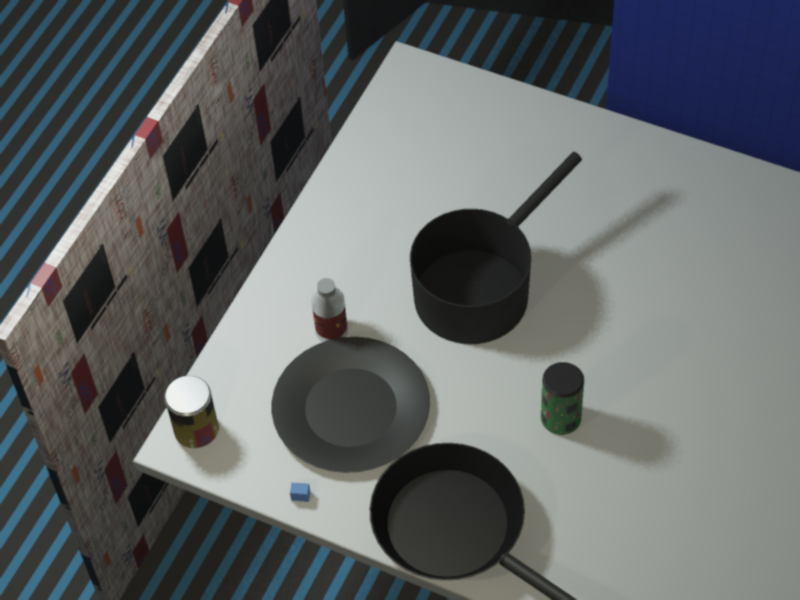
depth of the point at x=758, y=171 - 326 cm.
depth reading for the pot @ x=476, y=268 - 316 cm.
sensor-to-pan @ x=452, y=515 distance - 289 cm.
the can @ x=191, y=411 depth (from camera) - 290 cm.
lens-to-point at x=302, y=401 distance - 302 cm.
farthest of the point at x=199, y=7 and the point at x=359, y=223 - The point at x=199, y=7.
